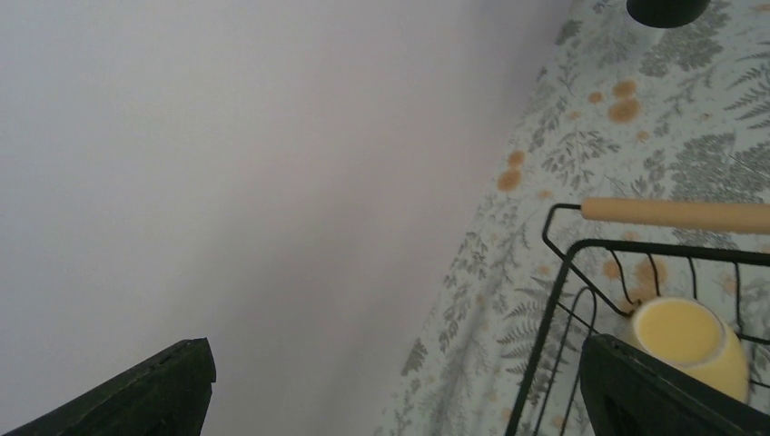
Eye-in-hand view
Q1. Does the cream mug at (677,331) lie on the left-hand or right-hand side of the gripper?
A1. Right

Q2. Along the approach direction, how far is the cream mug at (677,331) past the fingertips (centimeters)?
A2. 15 centimeters

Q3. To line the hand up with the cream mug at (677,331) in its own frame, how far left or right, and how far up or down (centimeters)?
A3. Right 21 centimeters; down 12 centimeters

